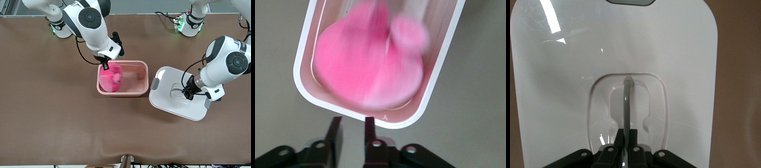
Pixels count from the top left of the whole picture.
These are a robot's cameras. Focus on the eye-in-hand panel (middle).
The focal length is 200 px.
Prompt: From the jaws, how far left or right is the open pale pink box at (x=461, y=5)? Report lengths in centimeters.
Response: 16.0 right

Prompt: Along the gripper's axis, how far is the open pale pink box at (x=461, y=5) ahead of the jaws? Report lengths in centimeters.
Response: 16.2

